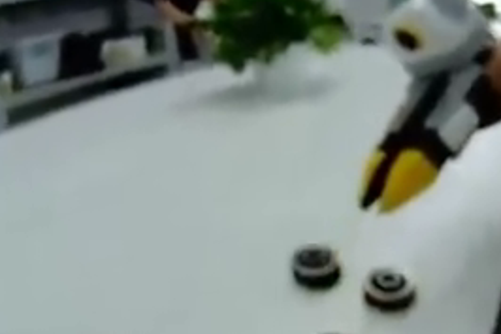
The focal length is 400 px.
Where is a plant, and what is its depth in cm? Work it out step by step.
Pixel: (258, 21)
Opposite edges: (208, 29), (326, 3)
Size in pixels = √((326 − 208)² + (29 − 3)²) = 121 px
Physical size ≈ 29.4 cm
Depth = focal length × physical size / size in pixels = 400 × 29.4 / 121 = 97.2 cm
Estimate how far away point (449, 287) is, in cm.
31.6
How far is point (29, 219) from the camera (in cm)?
44.9
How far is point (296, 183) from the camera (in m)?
0.518
